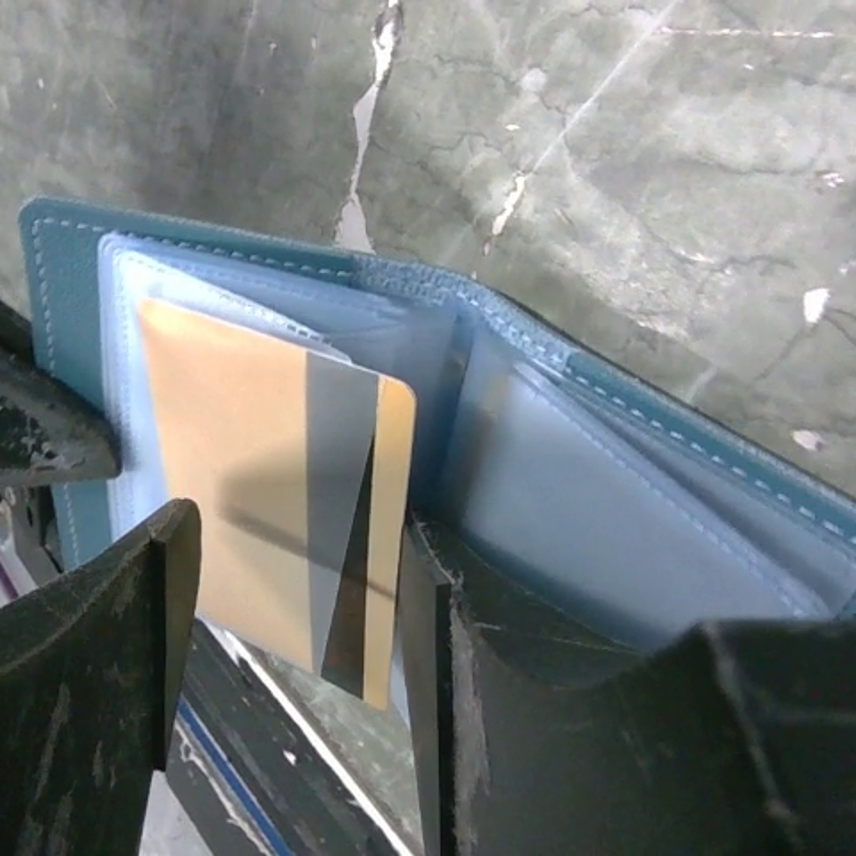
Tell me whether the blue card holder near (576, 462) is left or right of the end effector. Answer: right
